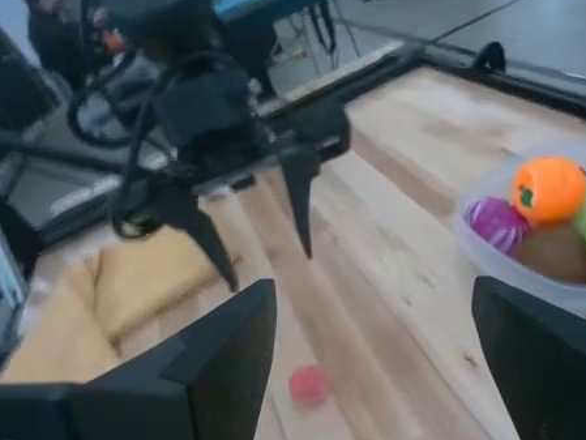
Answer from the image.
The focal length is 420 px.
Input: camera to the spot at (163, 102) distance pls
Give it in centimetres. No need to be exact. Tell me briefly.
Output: Approximately 27 cm.
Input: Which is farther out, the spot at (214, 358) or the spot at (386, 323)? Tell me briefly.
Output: Farther: the spot at (386, 323)
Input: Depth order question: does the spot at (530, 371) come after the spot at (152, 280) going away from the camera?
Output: No
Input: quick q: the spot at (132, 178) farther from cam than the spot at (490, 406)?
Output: Yes
